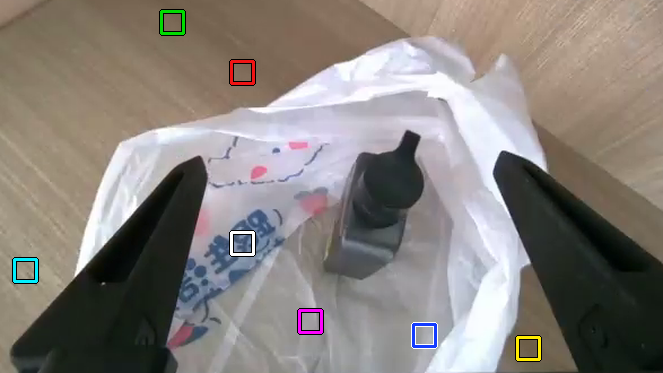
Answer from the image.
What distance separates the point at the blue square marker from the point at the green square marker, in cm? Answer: 36.6 centimetres.
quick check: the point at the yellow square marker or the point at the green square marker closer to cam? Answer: The point at the yellow square marker.
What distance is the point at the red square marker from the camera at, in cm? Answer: 35.4 centimetres.
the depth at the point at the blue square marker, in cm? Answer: 27.8 centimetres.
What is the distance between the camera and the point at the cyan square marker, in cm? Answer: 26.8 centimetres.
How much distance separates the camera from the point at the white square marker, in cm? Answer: 28.4 centimetres.
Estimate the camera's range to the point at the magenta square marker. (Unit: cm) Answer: 26.6 centimetres.
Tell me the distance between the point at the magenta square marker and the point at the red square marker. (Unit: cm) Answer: 23.6 centimetres.
